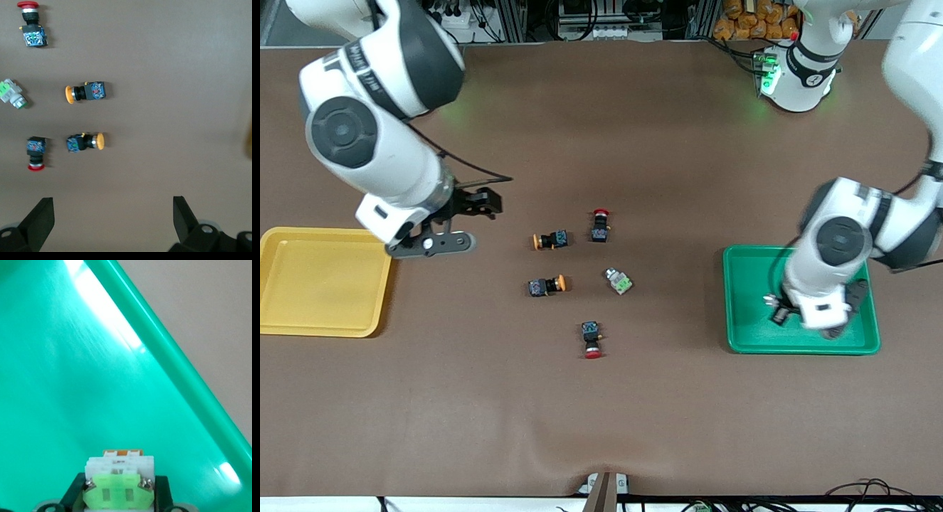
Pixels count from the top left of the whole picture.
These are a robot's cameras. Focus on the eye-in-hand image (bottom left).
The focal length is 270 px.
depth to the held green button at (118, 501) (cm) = 13.3
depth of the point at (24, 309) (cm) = 26.3
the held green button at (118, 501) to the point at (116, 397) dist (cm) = 12.9
